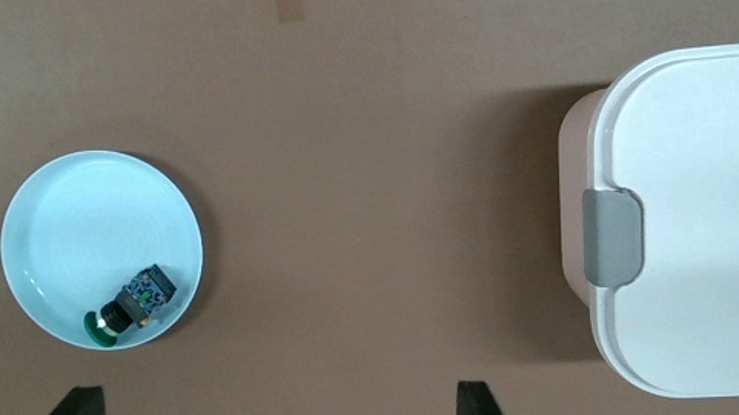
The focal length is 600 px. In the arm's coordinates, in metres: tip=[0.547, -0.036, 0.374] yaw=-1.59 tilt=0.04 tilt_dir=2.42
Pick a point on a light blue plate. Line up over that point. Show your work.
Light blue plate: pixel (97, 215)
Spot straight below the gripper: (323, 186)
Offset right in the image ≈ -0.210 m
Offset up in the image ≈ -0.023 m
Image right, in the arm's axes = (cos(yaw), sin(yaw)) = (cos(-1.59), sin(-1.59)) = (-0.019, -1.000)
Image up, in the arm's axes = (-sin(yaw), cos(yaw)) = (1.000, -0.019)
Move = offset right × image right + offset up × image up = -0.210 × (-0.019, -1.000) + (-0.023) × (1.000, -0.019) = (-0.019, 0.210) m
Target = tip + move = (0.547, -0.036) + (-0.019, 0.210) = (0.528, 0.174) m
Distance to move = √((-0.019)² + 0.210²) = 0.211 m
Lined up before moving (within 0.02 m)? 0.211 ≥ 0.02, so no
